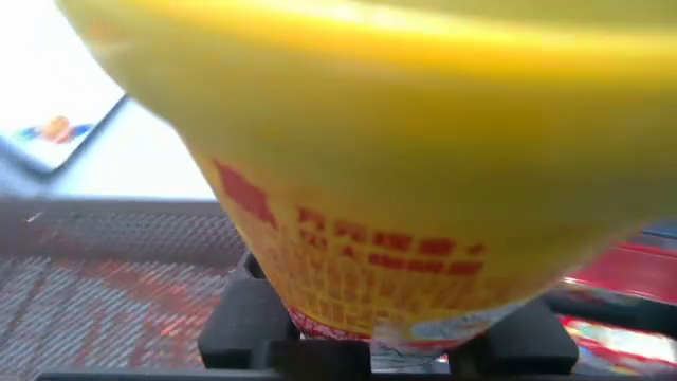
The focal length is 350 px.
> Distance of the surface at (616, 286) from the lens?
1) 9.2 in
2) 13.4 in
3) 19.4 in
1
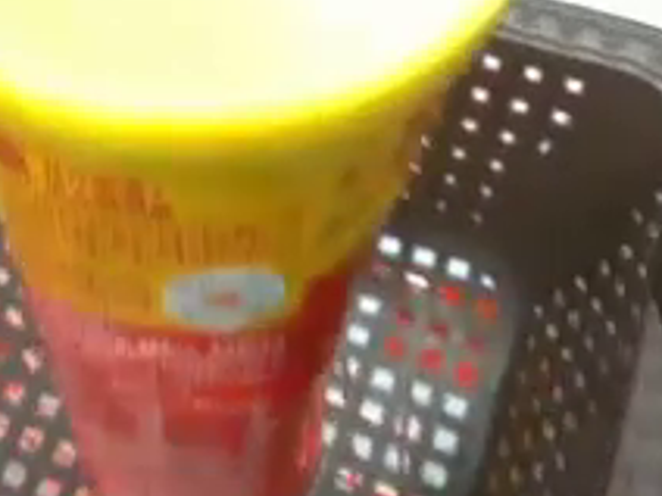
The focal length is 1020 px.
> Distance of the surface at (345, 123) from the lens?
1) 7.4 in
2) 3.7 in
2
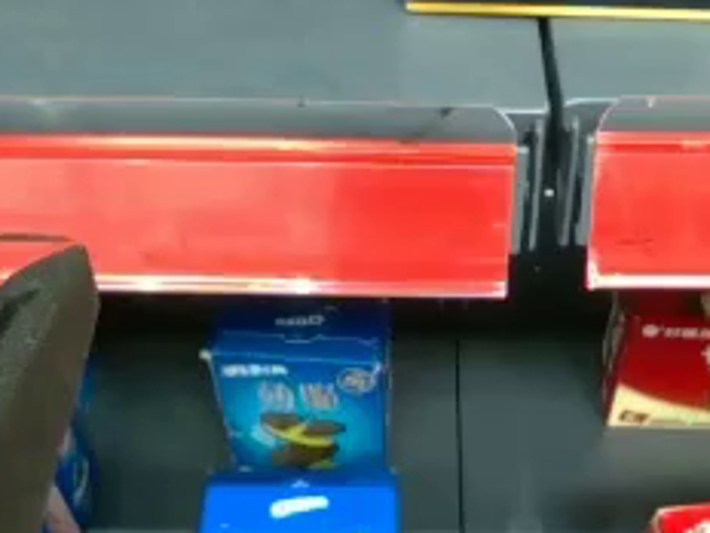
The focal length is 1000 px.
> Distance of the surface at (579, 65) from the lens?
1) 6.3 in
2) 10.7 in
2
